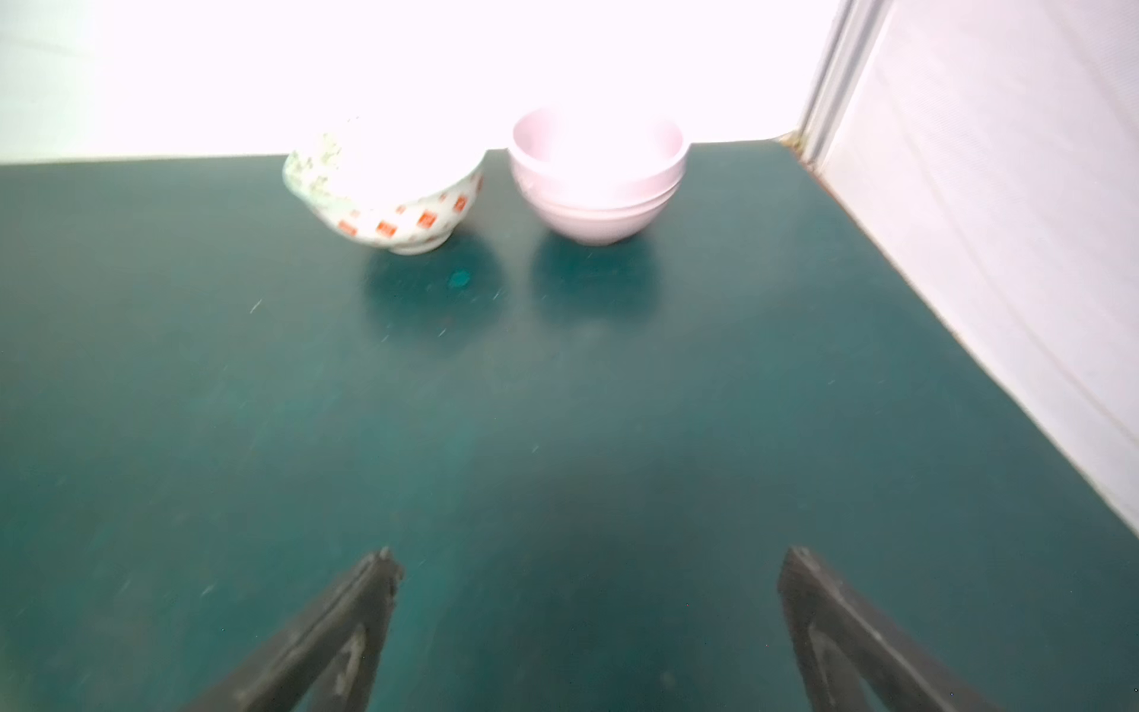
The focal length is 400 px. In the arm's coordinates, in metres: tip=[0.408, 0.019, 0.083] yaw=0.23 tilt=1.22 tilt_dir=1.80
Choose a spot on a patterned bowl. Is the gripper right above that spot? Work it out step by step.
Patterned bowl: at (385, 206)
Spot straight below the gripper: (572, 639)
Offset right in the image ≈ -0.114 m
Offset up in the image ≈ 0.189 m
Image right, in the arm's axes = (cos(yaw), sin(yaw)) = (cos(0.23), sin(0.23)) = (0.974, 0.228)
Image up, in the arm's axes = (-sin(yaw), cos(yaw)) = (-0.228, 0.974)
Move = offset right × image right + offset up × image up = -0.114 × (0.974, 0.228) + 0.189 × (-0.228, 0.974) = (-0.154, 0.158) m
New position = tip + move = (0.408, 0.019) + (-0.154, 0.158) = (0.254, 0.177) m
Distance to move = √((-0.154)² + 0.158²) = 0.221 m
Lined up (within 0.02 m)? 0.221 ≥ 0.02, so no
